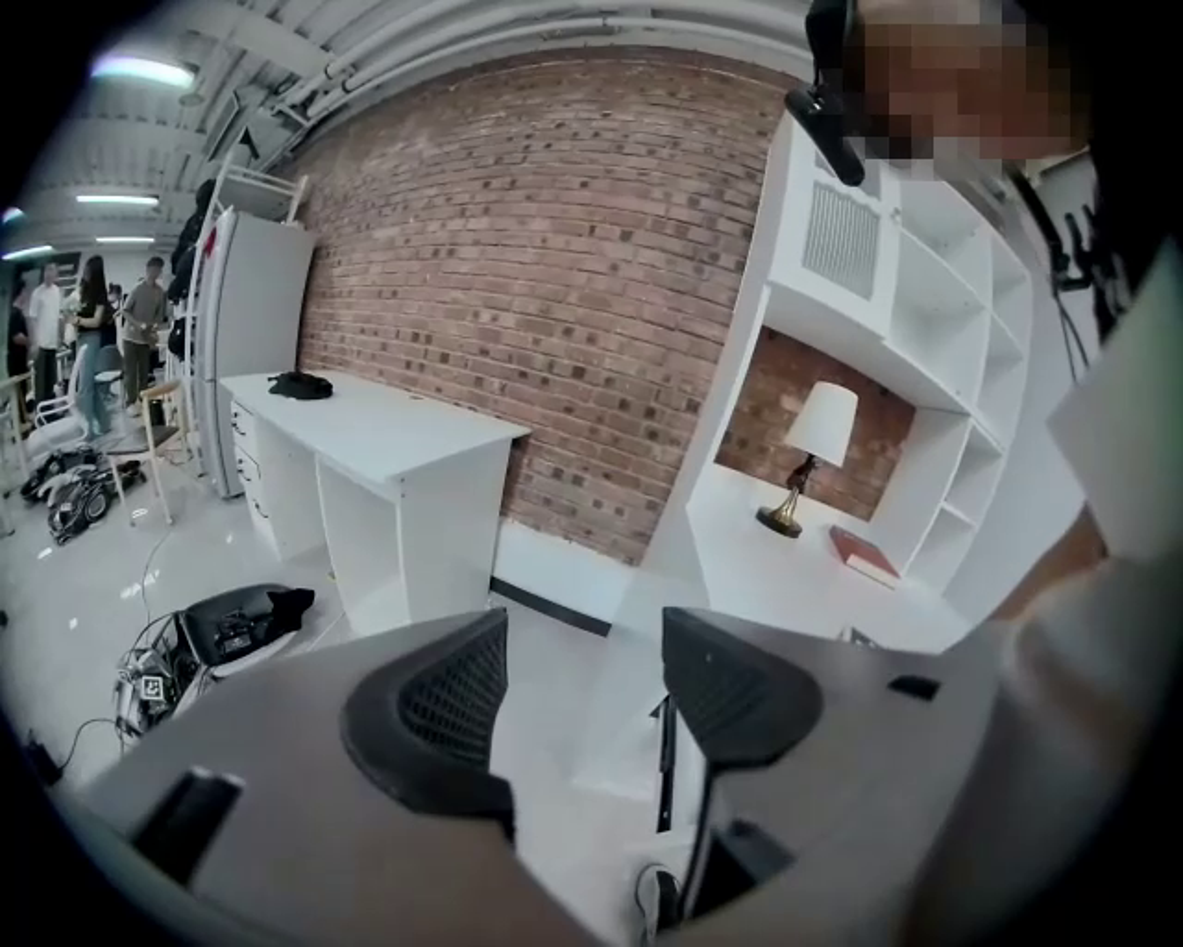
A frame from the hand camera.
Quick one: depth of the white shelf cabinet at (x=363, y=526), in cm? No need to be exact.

55 cm

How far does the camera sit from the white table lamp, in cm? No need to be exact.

54 cm

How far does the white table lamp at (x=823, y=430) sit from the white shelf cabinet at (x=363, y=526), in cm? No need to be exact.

110 cm

